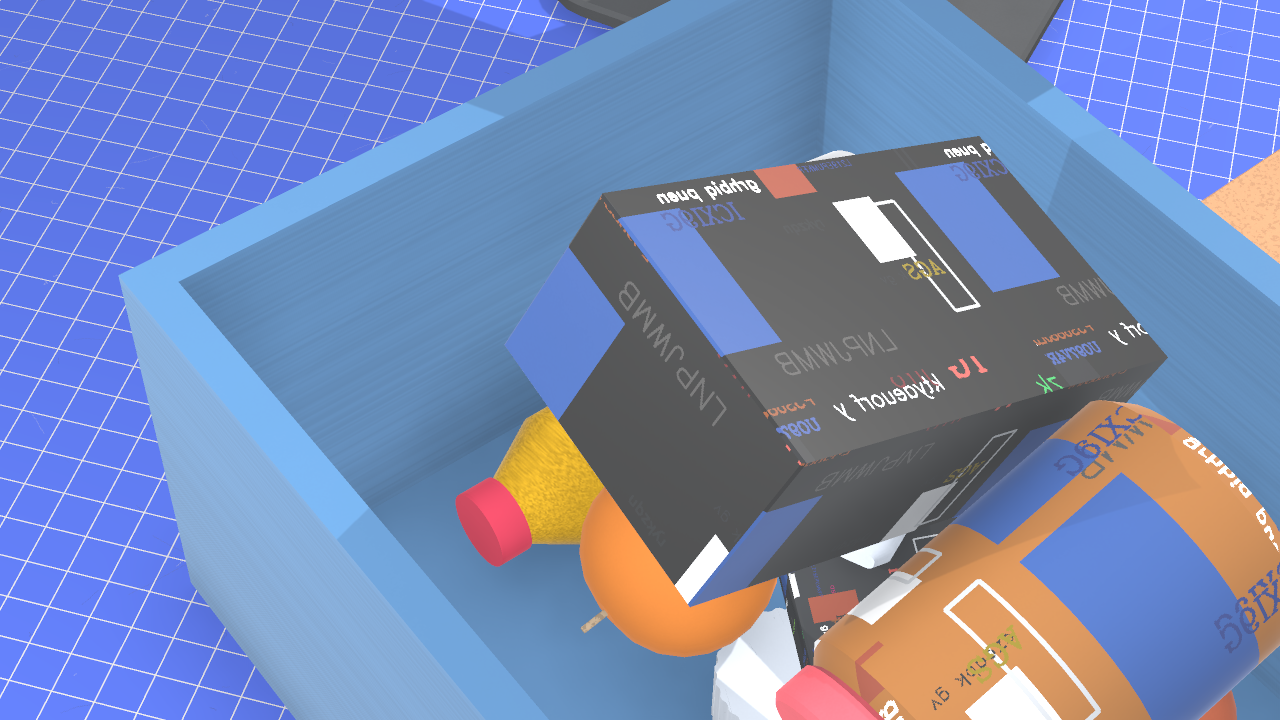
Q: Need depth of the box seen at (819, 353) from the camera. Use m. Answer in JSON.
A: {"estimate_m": 0.622}
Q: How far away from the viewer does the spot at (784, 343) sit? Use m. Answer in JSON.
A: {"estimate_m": 0.618}
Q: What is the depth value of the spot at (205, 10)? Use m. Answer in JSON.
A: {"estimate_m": 1.062}
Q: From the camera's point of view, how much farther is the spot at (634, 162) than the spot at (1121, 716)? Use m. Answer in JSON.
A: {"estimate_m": 0.215}
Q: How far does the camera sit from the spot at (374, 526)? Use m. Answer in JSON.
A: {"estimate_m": 0.662}
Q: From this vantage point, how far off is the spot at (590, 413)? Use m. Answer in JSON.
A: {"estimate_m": 0.641}
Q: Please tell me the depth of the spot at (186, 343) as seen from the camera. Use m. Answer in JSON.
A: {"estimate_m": 0.706}
